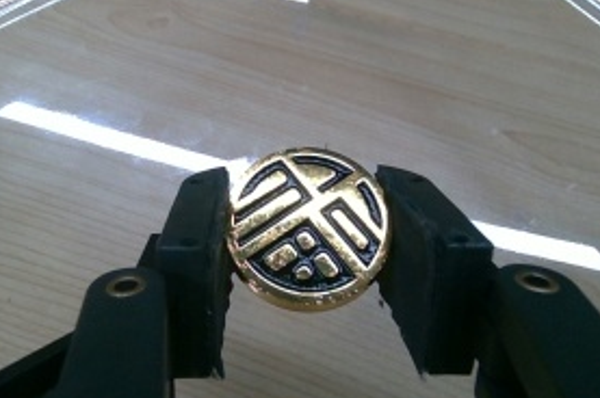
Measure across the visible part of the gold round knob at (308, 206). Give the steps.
True size: about 3.1 cm
Edges: (308, 150), (308, 310)
Size in pixels = 310 - 150 = 160 px
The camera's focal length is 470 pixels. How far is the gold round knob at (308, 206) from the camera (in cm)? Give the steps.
Depth = focal length * true size / size in pixels = 470 * 3.1 / 160 = 9.1 cm
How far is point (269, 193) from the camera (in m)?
0.09
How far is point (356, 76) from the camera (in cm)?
20.2
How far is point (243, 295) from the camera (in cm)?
16.0
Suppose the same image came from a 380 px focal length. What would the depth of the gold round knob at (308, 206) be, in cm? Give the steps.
Depth = focal length * true size / size in pixels = 380 * 3.1 / 160 = 7.4 cm
